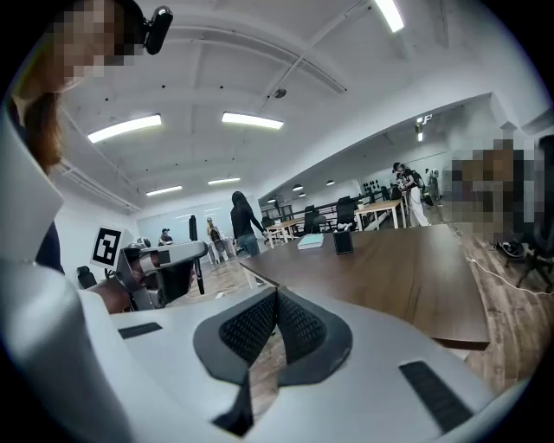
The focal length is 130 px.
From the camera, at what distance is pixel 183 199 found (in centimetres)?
468.8

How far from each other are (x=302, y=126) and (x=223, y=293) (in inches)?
176.14

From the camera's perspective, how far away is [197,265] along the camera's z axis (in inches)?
7.75

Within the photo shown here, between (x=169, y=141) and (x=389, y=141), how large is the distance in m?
7.706

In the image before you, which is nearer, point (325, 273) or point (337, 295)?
point (337, 295)

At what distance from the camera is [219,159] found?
4.392m

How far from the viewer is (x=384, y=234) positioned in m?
0.675

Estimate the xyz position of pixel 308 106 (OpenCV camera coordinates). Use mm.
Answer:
(766, -2894, 2625)

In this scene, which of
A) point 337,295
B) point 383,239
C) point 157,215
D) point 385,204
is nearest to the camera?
point 337,295

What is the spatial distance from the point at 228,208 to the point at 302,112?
4482 mm

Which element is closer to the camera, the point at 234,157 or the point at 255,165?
the point at 234,157

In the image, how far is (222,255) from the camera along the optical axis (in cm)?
458.8

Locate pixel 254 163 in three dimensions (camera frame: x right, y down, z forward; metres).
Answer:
(-1.037, -2.596, 5.539)

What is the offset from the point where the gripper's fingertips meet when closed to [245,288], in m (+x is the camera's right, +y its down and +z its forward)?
(-0.576, 1.141, 2.052)

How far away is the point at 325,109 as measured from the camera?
250.4 centimetres

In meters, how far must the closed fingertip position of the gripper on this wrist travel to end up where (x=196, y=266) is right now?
0.160

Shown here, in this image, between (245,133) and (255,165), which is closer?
(245,133)

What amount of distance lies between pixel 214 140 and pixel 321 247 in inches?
164.27

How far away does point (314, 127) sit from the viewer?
9.552ft

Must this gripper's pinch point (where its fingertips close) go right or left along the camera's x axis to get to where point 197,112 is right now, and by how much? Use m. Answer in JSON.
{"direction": "left", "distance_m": 1.757}

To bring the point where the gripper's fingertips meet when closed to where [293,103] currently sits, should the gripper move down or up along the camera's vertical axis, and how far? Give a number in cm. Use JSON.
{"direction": "up", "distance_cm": 286.9}

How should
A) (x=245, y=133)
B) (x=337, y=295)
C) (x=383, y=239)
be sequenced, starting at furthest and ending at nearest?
(x=245, y=133), (x=383, y=239), (x=337, y=295)

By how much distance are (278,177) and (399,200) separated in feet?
12.344

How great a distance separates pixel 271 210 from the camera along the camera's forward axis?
586.0 centimetres

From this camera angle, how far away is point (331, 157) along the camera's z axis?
9.617 ft

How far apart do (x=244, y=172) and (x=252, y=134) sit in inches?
97.75

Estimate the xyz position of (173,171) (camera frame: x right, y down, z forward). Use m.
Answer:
(-3.924, -1.885, 3.981)
